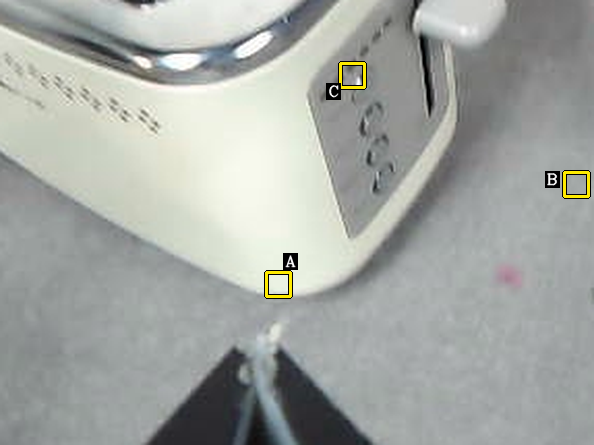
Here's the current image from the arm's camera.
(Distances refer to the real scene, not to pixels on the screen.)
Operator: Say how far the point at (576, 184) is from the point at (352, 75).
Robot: 16.4 centimeters
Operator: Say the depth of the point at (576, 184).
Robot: 44.6 centimeters
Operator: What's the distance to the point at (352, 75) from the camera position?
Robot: 33.2 centimeters
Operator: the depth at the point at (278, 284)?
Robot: 41.1 centimeters
